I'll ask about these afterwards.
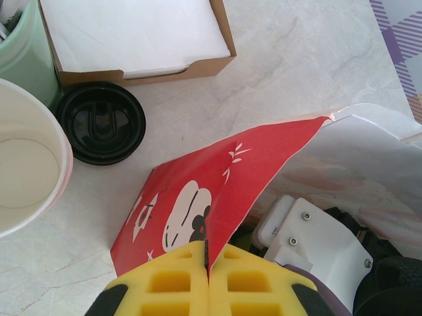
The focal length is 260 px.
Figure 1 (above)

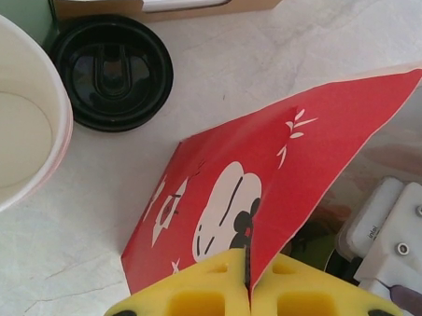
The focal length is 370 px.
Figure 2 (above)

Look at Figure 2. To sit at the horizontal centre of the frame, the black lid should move right.
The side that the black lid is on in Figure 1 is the left.
